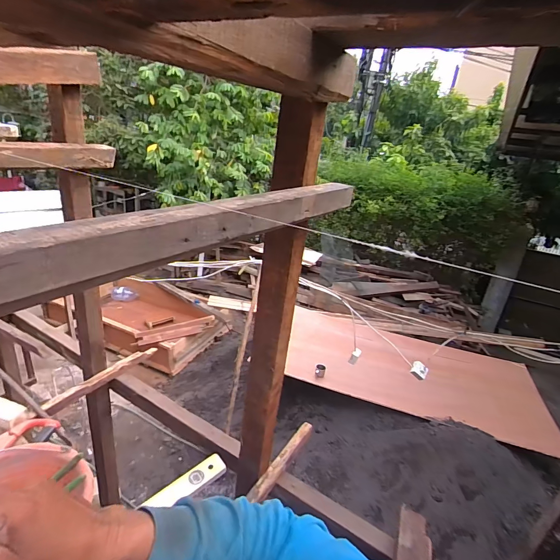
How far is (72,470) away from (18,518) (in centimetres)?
53.0

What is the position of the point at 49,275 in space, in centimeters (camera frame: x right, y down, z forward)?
(-16.9, -0.4, 25.5)

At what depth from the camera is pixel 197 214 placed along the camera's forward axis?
0.38 meters

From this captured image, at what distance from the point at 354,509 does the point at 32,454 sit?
205.6cm

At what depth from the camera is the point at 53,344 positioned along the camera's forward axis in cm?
142.5

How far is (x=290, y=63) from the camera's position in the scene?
42.2cm

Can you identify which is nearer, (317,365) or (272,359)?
(272,359)

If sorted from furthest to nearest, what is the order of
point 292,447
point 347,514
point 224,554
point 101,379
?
point 101,379 > point 292,447 > point 347,514 > point 224,554

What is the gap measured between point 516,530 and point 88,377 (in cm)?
215.9

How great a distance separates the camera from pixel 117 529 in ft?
1.04

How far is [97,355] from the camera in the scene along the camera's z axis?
1.20m

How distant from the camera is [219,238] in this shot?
16.34 inches

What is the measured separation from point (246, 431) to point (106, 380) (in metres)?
0.63

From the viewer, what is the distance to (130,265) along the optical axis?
316 millimetres

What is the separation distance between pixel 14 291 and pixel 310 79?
432 millimetres

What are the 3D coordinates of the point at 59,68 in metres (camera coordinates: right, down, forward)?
(-0.511, -0.488, 0.804)

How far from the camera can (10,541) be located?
271 mm

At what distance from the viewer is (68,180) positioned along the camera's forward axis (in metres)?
0.97

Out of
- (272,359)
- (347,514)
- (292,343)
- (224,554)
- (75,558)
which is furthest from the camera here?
(292,343)

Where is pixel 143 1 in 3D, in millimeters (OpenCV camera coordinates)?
(-84, -173, 215)

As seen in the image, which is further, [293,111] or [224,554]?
[293,111]

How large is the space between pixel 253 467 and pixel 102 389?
69.6 centimetres

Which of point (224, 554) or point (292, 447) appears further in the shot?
point (292, 447)
